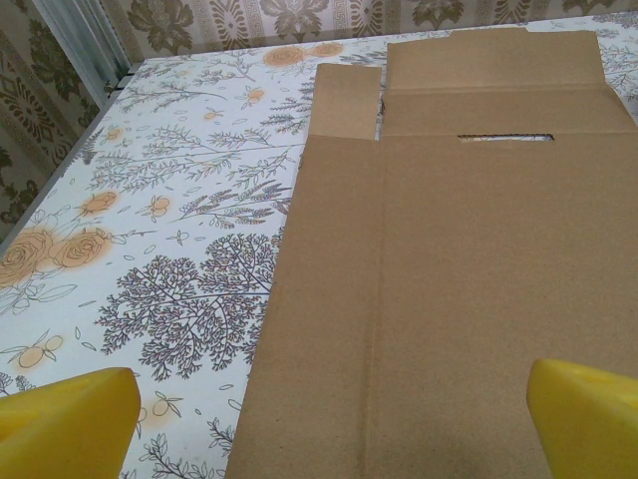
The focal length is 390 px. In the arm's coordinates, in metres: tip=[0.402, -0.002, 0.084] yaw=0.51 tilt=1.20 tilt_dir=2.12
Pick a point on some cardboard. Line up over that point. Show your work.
Cardboard: pixel (444, 261)
Where the gripper would land: (349, 455)
Gap right in the picture ≈ 0.051 m
Gap up in the picture ≈ 0.085 m
Picture right, in the arm's axes = (cos(yaw), sin(yaw)) = (cos(0.51), sin(0.51)) = (0.873, 0.488)
Picture up, in the arm's axes = (-sin(yaw), cos(yaw)) = (-0.488, 0.873)
Move = gap right × picture right + gap up × picture up = 0.051 × (0.873, 0.488) + 0.085 × (-0.488, 0.873) = (0.003, 0.099) m
New position = tip + move = (0.402, -0.002) + (0.003, 0.099) = (0.405, 0.097) m
Distance to move = √(0.003² + 0.099²) = 0.099 m
Already lined up (within 0.02 m)? 0.099 ≥ 0.02, so no
